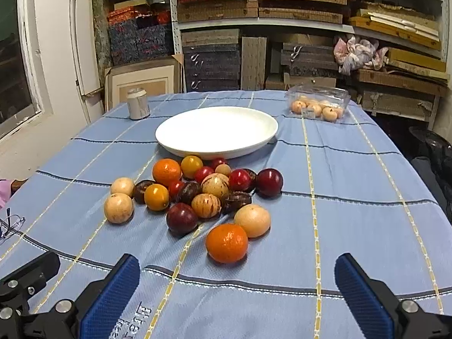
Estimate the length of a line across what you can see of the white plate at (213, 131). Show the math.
Real size: about 25.5 cm
Edges: (155, 133), (276, 131)
Size in the image = sqrt((276 - 155)^2 + (133 - 131)^2) = 121 px
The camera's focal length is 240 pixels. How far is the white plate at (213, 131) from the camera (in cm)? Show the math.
Depth = focal length * real size / size in the image = 240 * 25.5 / 121 = 50.6 cm
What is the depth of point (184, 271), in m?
0.252
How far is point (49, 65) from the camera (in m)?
1.012
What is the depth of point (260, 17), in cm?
119.6
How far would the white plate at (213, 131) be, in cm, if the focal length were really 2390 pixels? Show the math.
Depth = focal length * real size / size in the image = 2390 * 25.5 / 121 = 503.7 cm
